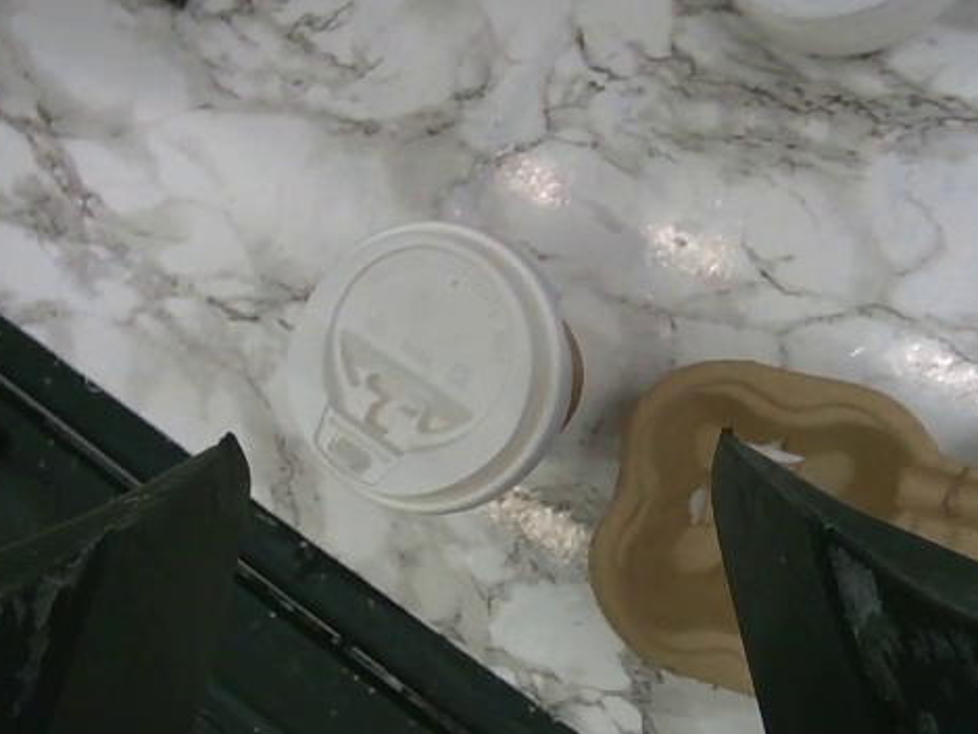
Prompt: depth of the lid near (428, 361)
[m]
Response: about 0.242m

Prompt: Verify: width of the lid near (428, 361) > 0.07m? Return a boolean.
Response: true

